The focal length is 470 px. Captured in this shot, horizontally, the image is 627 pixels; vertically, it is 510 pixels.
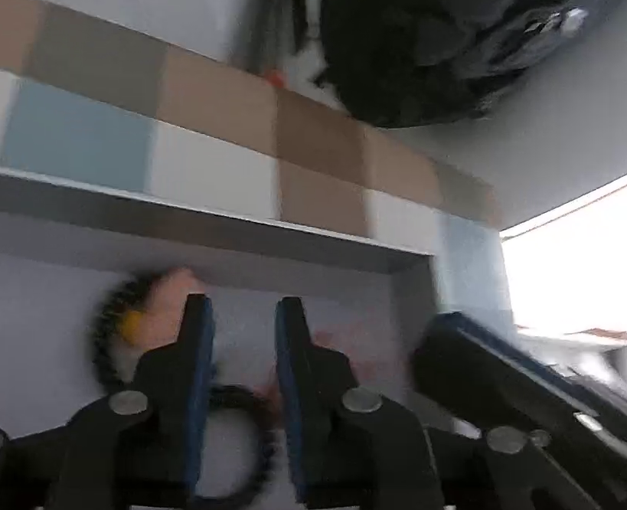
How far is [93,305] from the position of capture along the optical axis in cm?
14.9

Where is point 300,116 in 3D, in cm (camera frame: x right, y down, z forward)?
(-0.6, -7.5, 24.9)

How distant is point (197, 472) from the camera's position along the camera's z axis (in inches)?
2.82

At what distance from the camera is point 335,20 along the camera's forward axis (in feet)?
1.630

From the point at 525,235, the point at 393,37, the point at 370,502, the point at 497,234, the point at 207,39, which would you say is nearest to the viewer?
the point at 370,502

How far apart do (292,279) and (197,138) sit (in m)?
0.078

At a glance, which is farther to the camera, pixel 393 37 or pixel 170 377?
pixel 393 37

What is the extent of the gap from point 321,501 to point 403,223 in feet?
0.726

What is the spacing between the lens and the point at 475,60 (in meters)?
0.411

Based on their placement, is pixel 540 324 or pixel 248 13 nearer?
pixel 248 13

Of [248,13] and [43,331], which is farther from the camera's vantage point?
[248,13]

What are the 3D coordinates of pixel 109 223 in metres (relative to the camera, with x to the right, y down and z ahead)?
(-0.055, -0.008, 0.120)

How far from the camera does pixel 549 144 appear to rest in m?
0.433

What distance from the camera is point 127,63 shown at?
0.618 feet

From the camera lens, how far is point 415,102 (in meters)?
0.463

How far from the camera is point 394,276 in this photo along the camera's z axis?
192 mm

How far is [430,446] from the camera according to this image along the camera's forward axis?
76 mm

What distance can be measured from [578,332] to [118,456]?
4.590 feet

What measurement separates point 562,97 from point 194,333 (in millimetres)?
463

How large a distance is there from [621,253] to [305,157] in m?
0.545

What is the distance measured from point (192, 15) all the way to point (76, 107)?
2.451 feet

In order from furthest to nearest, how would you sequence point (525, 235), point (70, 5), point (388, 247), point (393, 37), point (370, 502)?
point (70, 5), point (525, 235), point (393, 37), point (388, 247), point (370, 502)

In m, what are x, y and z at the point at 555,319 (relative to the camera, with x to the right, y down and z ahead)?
(0.527, 0.151, 0.925)
